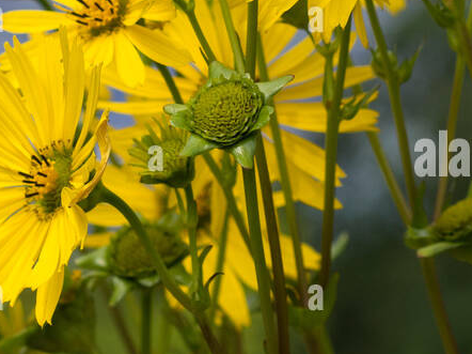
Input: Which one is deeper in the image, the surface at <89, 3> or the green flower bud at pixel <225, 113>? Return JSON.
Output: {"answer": "surface at <89, 3>"}
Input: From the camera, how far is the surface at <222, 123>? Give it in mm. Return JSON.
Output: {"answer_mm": 568}
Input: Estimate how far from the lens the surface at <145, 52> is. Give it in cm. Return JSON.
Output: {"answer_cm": 63.3}
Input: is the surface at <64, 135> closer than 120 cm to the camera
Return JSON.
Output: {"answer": true}
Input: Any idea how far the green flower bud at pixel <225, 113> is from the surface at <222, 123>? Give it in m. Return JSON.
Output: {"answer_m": 0.003}
